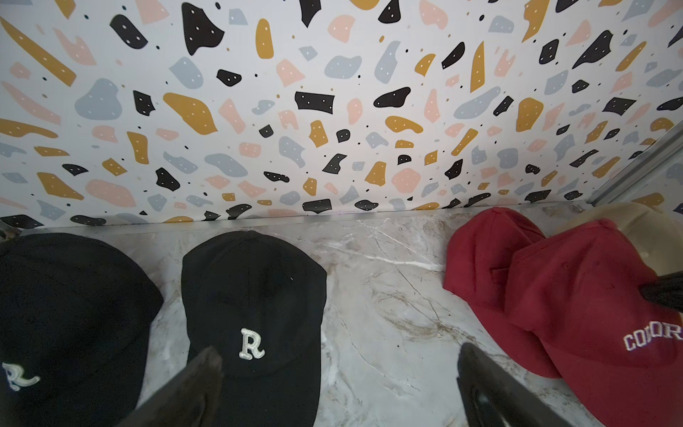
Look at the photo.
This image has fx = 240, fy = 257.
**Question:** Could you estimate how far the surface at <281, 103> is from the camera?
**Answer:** ~31.0 cm

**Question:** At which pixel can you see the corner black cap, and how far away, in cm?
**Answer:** <67, 314>, 24.8 cm

